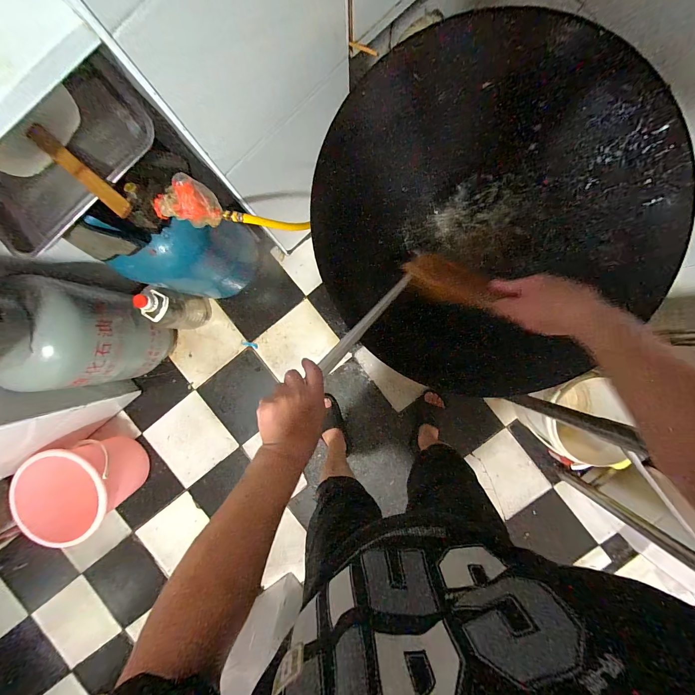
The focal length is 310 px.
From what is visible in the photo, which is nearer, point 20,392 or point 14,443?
point 20,392

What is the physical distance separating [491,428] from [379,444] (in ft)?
1.451

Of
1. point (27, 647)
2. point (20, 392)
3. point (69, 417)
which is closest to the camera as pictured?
point (20, 392)

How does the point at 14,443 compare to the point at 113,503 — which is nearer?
the point at 14,443

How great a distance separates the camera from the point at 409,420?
1.289 meters

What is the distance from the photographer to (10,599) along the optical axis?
4.493 feet

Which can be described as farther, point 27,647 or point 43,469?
point 27,647

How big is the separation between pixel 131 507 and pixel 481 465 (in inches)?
56.92

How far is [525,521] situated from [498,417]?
417mm

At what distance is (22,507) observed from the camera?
1.040 meters

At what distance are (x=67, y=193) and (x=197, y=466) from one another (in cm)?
107.4

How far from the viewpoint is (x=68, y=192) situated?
653 millimetres

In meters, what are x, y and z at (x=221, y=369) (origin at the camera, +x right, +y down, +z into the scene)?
(-0.526, 0.091, 1.310)

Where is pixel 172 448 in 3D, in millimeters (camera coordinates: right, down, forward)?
(-736, 423, 1314)

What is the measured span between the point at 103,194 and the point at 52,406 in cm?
86.2

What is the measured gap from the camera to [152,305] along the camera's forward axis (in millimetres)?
1012

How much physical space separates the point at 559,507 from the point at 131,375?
1666 mm

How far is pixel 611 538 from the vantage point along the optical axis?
1.214 metres

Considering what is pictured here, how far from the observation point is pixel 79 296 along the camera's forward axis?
87.2cm

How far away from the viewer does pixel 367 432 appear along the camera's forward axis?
1307mm

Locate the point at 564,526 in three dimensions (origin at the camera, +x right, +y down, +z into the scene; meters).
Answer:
(0.830, 0.683, 1.192)

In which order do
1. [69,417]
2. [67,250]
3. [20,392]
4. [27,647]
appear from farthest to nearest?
1. [27,647]
2. [69,417]
3. [20,392]
4. [67,250]

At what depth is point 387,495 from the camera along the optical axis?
1.245 meters
